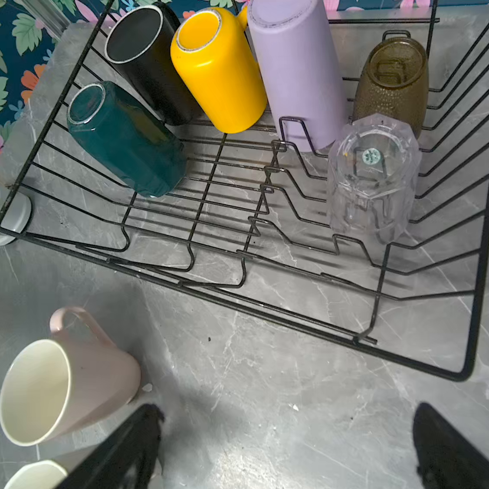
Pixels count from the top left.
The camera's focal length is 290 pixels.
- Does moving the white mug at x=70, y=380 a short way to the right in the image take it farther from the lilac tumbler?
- No
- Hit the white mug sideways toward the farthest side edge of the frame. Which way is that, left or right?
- Right
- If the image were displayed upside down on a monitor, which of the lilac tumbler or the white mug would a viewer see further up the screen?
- The white mug
